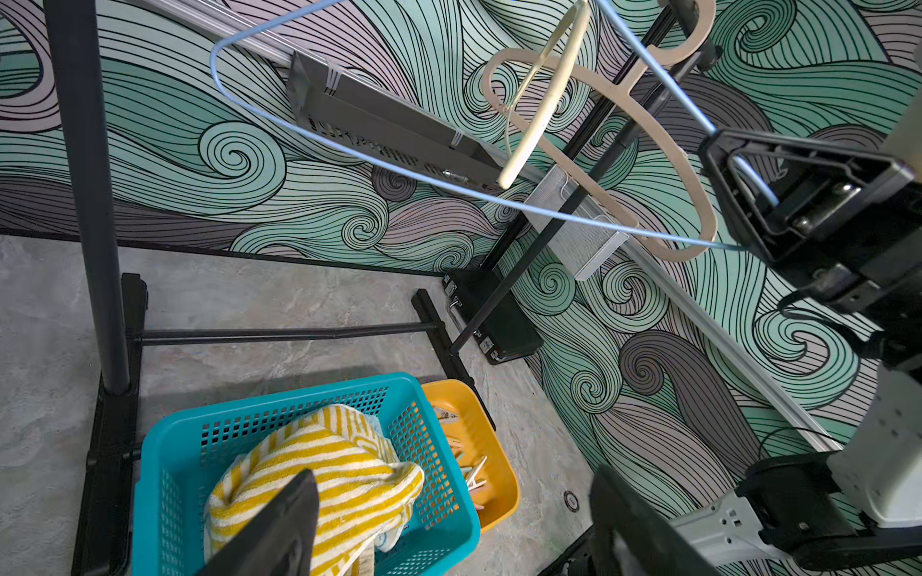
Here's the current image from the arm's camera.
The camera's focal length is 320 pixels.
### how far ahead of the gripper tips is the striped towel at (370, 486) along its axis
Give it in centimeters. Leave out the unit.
17

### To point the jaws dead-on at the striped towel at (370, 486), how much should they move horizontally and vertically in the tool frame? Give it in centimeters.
left: 10 and down: 26

